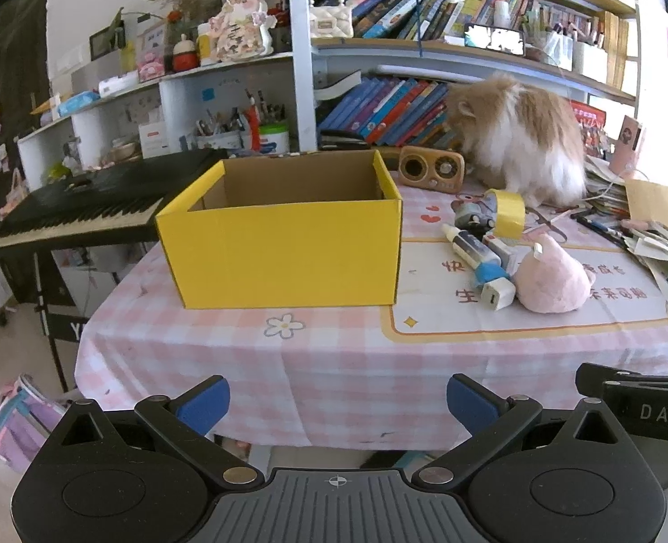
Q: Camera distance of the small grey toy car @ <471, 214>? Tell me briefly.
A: From the viewpoint of this photo, the small grey toy car @ <471, 214> is 17.3 in away.
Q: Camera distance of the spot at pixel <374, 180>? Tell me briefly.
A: From the viewpoint of this photo, the spot at pixel <374, 180> is 18.8 in away.
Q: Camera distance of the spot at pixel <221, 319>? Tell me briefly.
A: From the viewpoint of this photo, the spot at pixel <221, 319> is 13.3 in away.
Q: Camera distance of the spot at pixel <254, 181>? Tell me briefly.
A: From the viewpoint of this photo, the spot at pixel <254, 181> is 19.1 in away.
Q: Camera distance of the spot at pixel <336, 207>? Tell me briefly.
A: From the viewpoint of this photo, the spot at pixel <336, 207> is 11.3 in away.
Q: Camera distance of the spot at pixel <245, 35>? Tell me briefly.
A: From the viewpoint of this photo, the spot at pixel <245, 35> is 24.1 in away.
